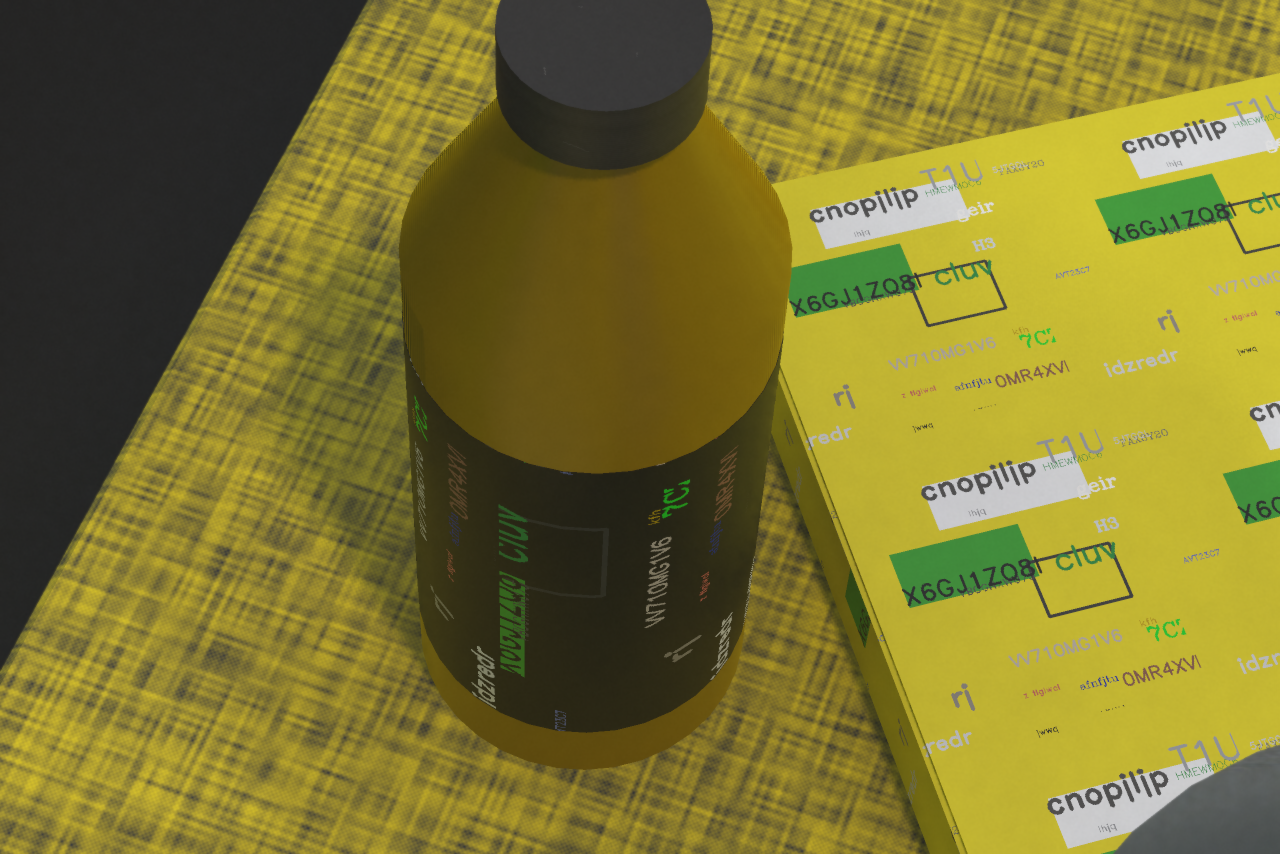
Given the bottle at (590, 386) and pixel (944, 410), return the one closer to the camera.

The bottle at (590, 386).

Is distance camera to pixel (1218, 113) smaller than 0.95 metres?

Yes.

What depth does the camera see pixel (485, 608) at? A rough figure will do.

0.50 metres.

Could you work out the distance between the bottle at (590, 386) and pixel (1148, 107)? A rough figure will do.

0.21 metres.

What's the distance to pixel (1148, 107) from the camera position? A rough figure will do.

0.60 metres.

Which lies at the greater depth: pixel (1021, 701) or pixel (731, 295)?

Pixel (1021, 701).

Has pixel (604, 589) got more than 0.38 metres of space between it and the camera?

Yes.

